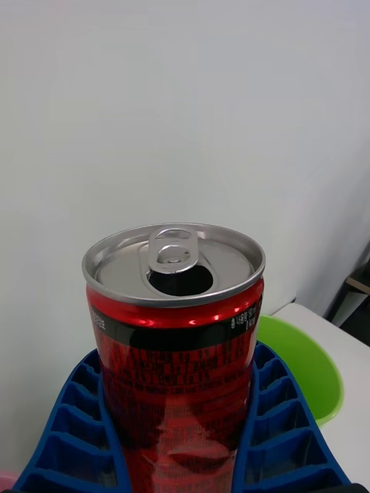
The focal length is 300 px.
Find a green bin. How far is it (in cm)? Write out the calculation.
Position in the image: (304, 377)
Edge pixels: (272, 317), (337, 410)
Size in pixels = √((337 - 272)² + (410 - 317)²) = 113 px
True size ≈ 13.9 cm
Depth = focal length · true size / size in pixels = 300 · 13.9 / 113 = 36.9 cm
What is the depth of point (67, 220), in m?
0.258
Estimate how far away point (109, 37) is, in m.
0.212
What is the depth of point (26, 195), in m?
0.225
